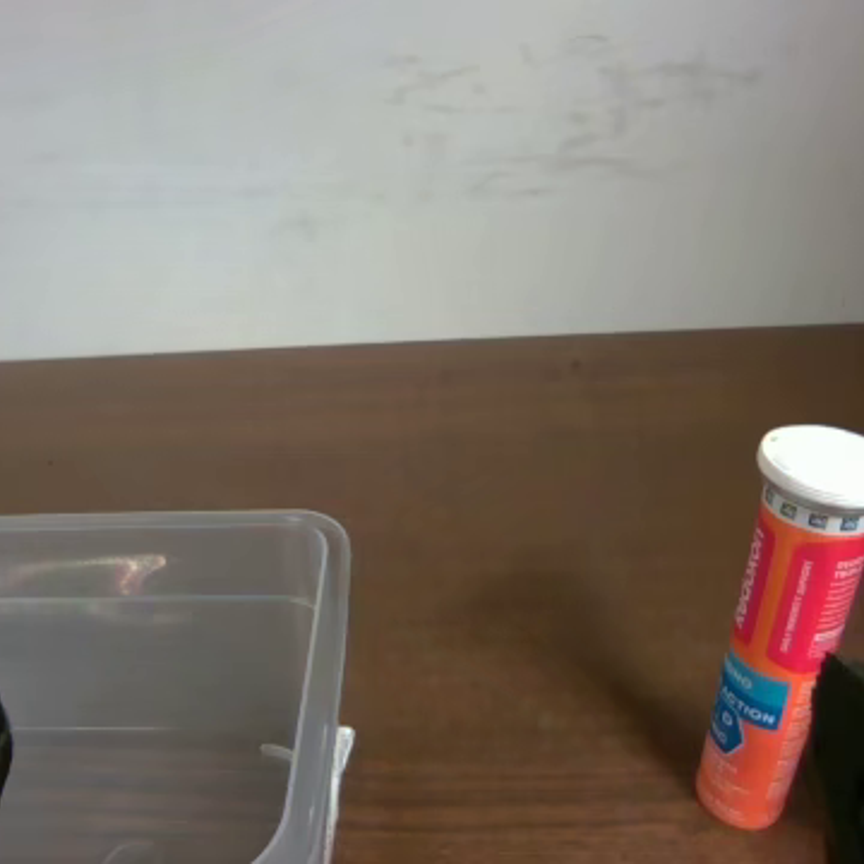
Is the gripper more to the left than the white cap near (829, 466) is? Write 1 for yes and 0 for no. 1
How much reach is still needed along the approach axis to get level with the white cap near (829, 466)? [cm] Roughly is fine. Around 10 cm to go.
